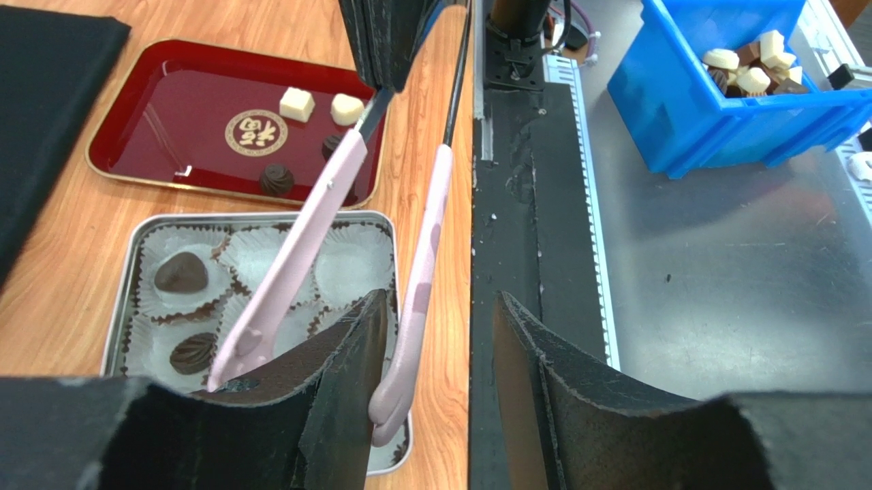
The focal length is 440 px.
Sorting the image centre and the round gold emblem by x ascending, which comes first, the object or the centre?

the object

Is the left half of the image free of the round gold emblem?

no

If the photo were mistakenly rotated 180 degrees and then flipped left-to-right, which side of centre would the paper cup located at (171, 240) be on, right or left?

left

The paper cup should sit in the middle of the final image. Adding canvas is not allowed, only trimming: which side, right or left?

right

